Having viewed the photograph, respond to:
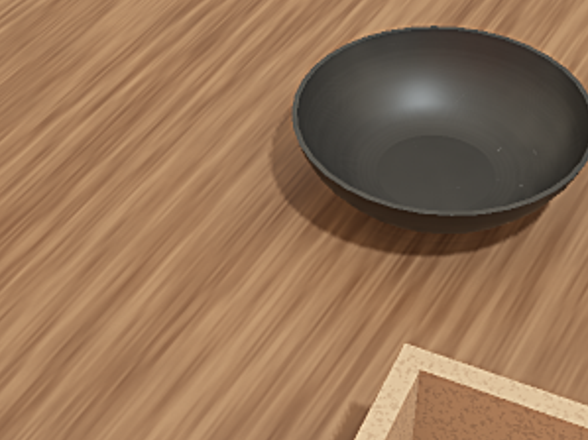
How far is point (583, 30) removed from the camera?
80.6 centimetres

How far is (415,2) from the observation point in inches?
32.76

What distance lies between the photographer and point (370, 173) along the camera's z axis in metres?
0.697

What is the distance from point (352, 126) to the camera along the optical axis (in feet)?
2.346

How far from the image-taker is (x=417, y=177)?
27.37 inches

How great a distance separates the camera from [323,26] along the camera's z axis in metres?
0.813
